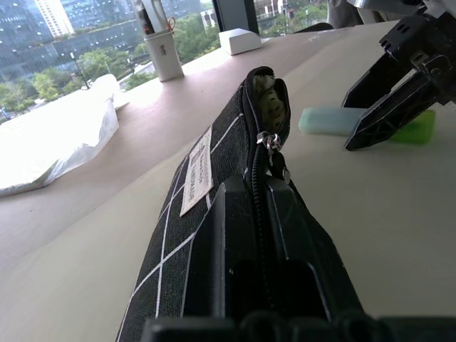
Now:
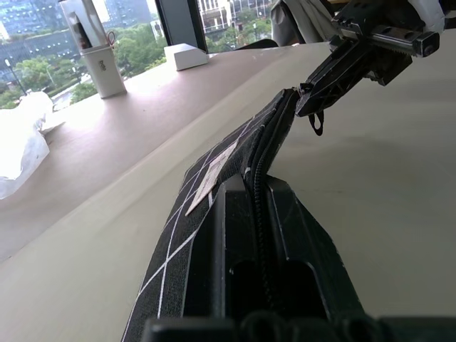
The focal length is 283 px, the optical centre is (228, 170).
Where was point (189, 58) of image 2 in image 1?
[244, 42]
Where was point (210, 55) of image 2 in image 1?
[264, 40]
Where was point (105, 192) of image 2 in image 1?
[172, 160]
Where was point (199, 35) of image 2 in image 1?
[251, 21]
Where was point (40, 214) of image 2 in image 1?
[115, 177]
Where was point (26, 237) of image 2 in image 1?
[105, 195]
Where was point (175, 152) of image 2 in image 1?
hidden
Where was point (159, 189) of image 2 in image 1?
hidden
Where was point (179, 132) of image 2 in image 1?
hidden
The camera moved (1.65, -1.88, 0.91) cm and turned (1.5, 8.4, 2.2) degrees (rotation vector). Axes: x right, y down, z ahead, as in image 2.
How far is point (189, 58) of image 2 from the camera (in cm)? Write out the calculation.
In image 1: (244, 42)
Lens distortion: small
With the camera's turn undone = (244, 42) rotated by (-1.5, -8.4, -2.2) degrees = (198, 51)
Disparity in x = 198 - 189 = 9 px, too small to triangulate
Depth by eye ≈ 62.5 cm
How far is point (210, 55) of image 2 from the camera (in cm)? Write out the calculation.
In image 1: (264, 40)
Lens distortion: small
With the camera's turn undone = (264, 40) rotated by (-1.5, -8.4, -2.2) degrees = (217, 49)
Disparity in x = 217 - 210 = 7 px, too small to triangulate
Depth by eye ≈ 70.5 cm
